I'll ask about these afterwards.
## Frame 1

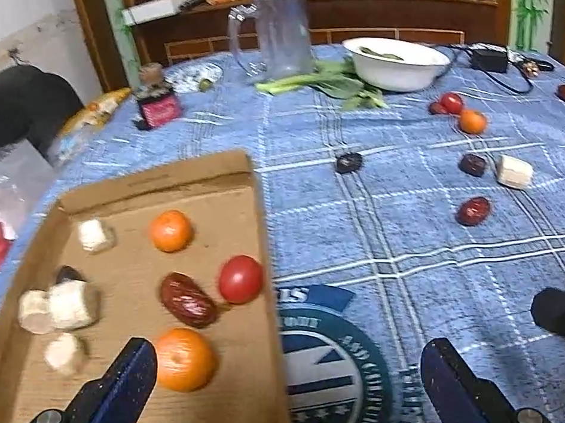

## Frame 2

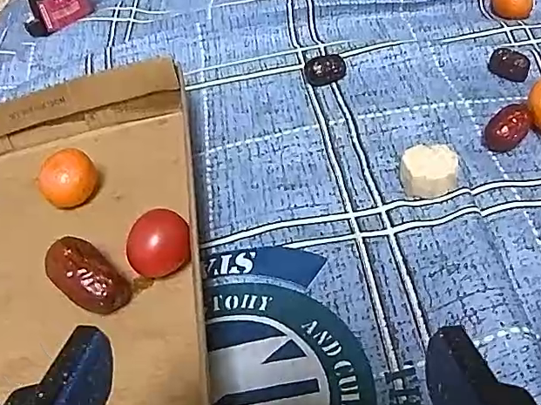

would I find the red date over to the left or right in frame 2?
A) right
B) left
B
